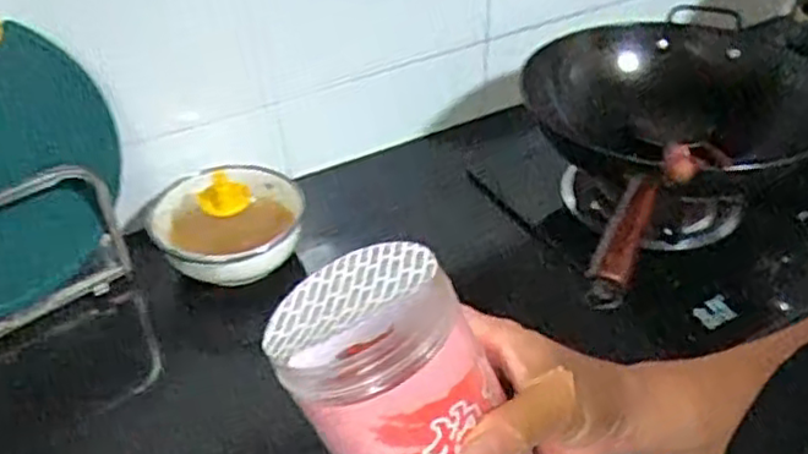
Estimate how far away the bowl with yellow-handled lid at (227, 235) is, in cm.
86.2
